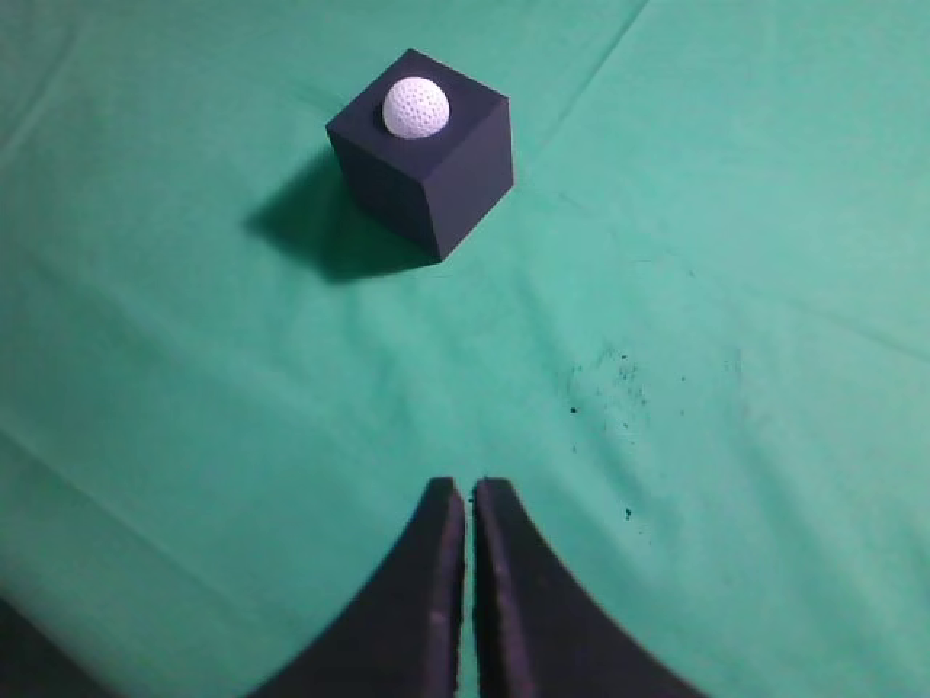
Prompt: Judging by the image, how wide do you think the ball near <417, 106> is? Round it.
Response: 4 centimeters

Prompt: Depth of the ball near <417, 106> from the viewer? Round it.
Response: 41 centimeters

